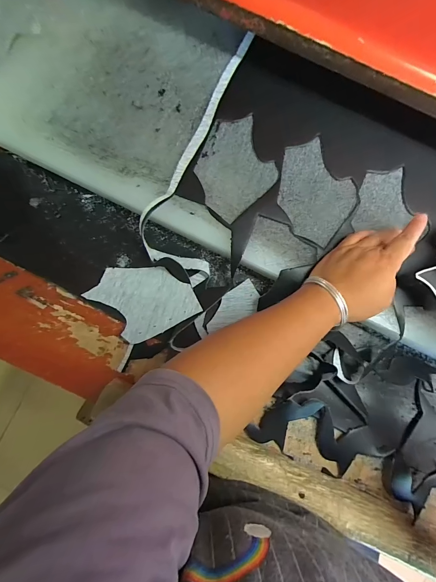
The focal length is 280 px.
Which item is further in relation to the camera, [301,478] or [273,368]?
[301,478]

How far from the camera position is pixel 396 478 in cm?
34.2

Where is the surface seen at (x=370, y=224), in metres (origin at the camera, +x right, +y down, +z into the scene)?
(0.198, -0.087, 0.370)

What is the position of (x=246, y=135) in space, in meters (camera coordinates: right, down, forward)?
(0.038, -0.205, 0.376)

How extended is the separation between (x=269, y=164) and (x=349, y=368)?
293mm

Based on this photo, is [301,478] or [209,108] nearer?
[301,478]

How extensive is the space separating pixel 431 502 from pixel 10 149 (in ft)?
2.322

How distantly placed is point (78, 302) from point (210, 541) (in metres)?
0.290

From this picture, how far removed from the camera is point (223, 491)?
274 millimetres

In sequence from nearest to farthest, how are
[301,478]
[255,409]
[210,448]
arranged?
[210,448] < [255,409] < [301,478]

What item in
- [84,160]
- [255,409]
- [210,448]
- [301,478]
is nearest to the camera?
[210,448]

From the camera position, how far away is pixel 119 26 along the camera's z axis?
37.4 centimetres

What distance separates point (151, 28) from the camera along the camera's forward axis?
38.2cm

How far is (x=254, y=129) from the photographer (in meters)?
0.376

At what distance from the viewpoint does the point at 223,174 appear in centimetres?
37.1

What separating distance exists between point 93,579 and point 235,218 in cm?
33.4

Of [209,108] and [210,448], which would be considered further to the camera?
[209,108]

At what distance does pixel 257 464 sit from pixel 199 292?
0.211 metres

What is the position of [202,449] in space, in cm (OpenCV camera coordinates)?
(-1.1, 11.4, 20.4)

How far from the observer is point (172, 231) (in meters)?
0.395

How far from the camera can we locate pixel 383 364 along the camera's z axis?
383 mm

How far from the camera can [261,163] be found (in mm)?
374

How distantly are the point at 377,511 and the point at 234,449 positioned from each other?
180 millimetres
